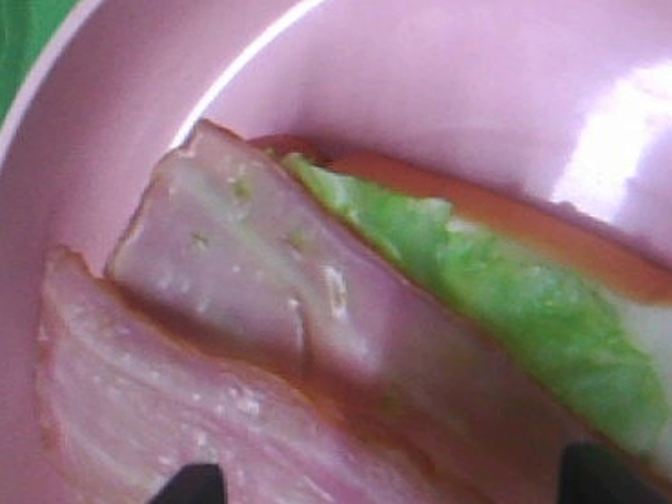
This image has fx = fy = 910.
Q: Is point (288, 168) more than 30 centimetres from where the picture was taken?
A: No
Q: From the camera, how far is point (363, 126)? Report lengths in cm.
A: 17.3 centimetres
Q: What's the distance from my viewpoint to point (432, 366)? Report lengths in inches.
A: 5.5 inches
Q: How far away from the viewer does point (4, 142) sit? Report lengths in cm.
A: 17.9 centimetres
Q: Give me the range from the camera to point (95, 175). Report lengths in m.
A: 0.189 metres
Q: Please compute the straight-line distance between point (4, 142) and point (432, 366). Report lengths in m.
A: 0.095 metres
